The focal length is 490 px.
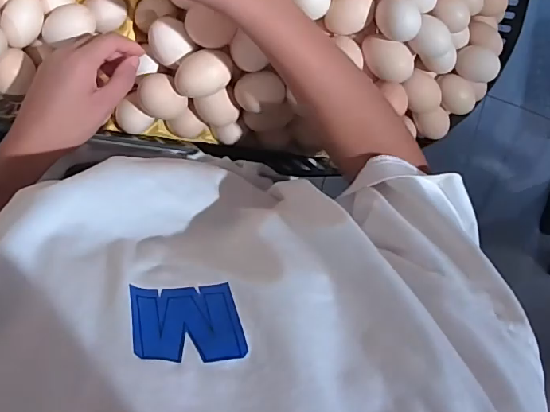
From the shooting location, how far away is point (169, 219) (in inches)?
12.17

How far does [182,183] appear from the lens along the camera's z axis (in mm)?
331

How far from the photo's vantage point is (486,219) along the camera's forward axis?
2.083 meters

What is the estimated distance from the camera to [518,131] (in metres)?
1.867

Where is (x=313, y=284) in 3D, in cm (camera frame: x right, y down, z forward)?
(2.1, 4.2, 25.8)

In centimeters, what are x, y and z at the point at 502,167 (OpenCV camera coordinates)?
(98.3, -15.5, 192.3)

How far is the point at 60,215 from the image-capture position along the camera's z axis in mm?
249

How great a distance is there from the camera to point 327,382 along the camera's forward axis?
0.210 metres

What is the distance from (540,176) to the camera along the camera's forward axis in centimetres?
199.3

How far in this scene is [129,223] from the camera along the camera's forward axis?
28.3cm

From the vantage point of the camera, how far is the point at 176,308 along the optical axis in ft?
0.756

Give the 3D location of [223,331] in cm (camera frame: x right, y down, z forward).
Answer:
(-2.3, 5.9, 22.4)
